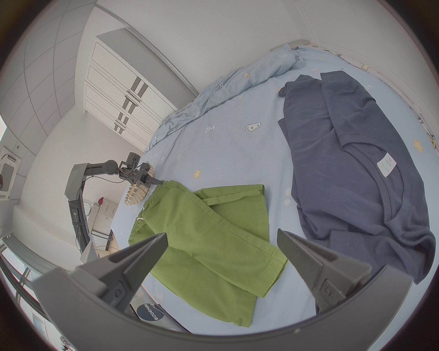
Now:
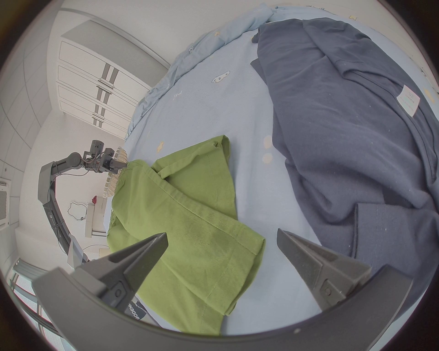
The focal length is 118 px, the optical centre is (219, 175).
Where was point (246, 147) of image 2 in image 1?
[274, 193]
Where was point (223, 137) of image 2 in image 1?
[263, 186]
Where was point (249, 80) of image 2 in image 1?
[277, 139]
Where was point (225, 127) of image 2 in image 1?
[260, 177]
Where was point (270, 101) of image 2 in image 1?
[291, 163]
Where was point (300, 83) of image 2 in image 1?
[312, 154]
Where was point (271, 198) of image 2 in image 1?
[288, 225]
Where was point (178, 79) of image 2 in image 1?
[207, 110]
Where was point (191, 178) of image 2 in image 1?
[236, 208]
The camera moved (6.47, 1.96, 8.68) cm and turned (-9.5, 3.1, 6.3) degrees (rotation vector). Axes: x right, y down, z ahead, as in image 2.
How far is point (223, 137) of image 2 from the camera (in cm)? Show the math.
Match in image 1: (263, 186)
Lens distortion: small
With the camera's turn undone = (263, 186) rotated by (9.5, -3.1, -6.3) degrees = (256, 162)
Parallax in x = 256 - 223 = 33 px
Pixels from centre = 256 - 219 = 37 px
Depth = (focal length * move right - pixels from centre * move ahead) / parallax = (118 * 6.47 - 37 * 8.68) / 33 = (763.46 - 321.16) / 33 = 442.3 / 33 = 13.4 cm
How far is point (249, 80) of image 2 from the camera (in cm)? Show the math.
Match in image 1: (277, 139)
Lens distortion: too large to triangulate
Depth ~ 17.1 cm
